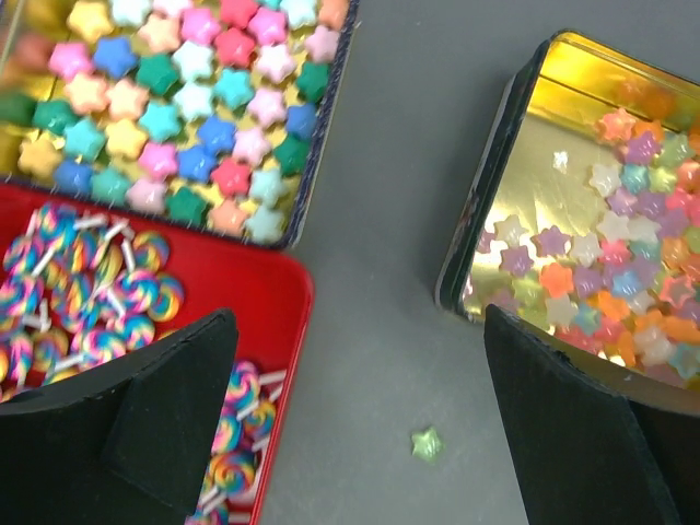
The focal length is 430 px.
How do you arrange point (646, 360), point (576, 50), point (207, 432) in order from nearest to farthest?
point (207, 432) < point (576, 50) < point (646, 360)

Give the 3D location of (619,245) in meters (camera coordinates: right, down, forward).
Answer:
(0.171, -0.011, 0.275)

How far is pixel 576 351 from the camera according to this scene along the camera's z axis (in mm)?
101

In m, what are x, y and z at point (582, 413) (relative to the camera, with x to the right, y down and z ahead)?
(0.044, 0.029, 0.083)

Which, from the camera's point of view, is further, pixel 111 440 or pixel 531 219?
pixel 531 219

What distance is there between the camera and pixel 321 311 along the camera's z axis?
27.3cm

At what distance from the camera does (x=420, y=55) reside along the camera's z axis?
282 millimetres

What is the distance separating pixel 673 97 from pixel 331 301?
24.0cm

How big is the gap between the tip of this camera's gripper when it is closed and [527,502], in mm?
73

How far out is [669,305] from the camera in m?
0.270

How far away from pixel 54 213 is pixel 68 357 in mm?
85

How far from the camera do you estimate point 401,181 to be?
27.9 centimetres

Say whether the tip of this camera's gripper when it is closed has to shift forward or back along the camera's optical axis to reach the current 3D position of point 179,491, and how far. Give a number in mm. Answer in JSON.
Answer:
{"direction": "back", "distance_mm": 45}

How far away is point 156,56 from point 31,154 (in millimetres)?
92

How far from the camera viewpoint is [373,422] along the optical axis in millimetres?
273

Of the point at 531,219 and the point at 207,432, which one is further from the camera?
the point at 531,219

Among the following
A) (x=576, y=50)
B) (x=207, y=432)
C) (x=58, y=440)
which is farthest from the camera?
(x=576, y=50)

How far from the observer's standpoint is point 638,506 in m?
0.069

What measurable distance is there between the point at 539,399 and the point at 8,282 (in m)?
0.285

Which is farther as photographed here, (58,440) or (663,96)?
(663,96)

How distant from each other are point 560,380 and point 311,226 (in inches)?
7.96

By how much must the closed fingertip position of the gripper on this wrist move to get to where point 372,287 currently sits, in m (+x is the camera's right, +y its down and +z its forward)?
(0.010, -0.004, 0.126)

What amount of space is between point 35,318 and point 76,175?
8.6cm

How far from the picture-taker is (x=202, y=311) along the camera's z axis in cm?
26.6

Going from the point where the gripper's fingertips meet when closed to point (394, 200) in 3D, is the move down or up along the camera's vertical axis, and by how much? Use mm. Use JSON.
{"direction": "up", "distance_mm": 60}

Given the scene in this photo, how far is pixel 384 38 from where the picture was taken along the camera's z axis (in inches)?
11.05

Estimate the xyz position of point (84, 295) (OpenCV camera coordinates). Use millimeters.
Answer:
(-158, 19, 247)
